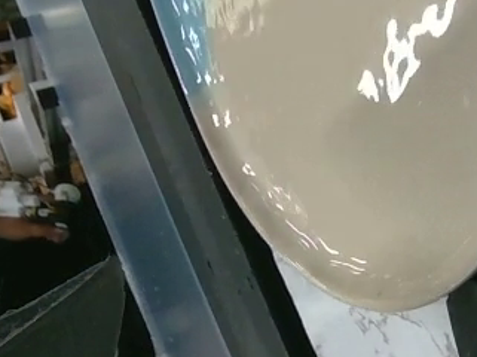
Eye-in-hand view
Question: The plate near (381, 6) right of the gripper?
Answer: yep

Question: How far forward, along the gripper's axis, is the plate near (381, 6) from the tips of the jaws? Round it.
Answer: 0.04 meters

